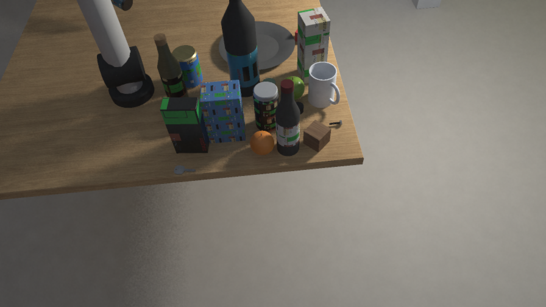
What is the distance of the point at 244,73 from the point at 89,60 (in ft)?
1.862

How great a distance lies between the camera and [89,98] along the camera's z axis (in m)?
1.242

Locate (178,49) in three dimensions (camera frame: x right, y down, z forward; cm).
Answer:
(-27.4, -30.4, 119.5)

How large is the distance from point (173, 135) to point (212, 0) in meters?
0.723

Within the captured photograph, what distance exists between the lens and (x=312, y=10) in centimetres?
112.0

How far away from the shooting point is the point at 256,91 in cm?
104.2

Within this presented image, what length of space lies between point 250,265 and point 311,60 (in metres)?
0.925

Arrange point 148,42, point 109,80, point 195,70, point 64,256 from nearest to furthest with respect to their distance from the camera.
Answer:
point 109,80, point 195,70, point 148,42, point 64,256

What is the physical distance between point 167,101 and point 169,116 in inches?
1.43

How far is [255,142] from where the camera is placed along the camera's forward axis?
1047 mm

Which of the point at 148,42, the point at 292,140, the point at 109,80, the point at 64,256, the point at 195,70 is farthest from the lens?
the point at 64,256

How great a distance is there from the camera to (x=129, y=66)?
3.689 feet

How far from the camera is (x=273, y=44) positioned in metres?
1.356

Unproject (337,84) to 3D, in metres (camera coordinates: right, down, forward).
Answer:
(0.196, -0.207, 1.236)

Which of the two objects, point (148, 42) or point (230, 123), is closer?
point (230, 123)

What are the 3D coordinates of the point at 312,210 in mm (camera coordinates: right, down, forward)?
(180, 257, 1850)

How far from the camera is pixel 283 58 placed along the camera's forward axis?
129.7 cm

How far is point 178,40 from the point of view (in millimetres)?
1396

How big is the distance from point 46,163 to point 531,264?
1.800 meters

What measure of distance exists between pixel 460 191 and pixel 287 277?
0.889 meters

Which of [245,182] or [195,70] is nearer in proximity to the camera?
[195,70]

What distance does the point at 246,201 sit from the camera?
1.892 m
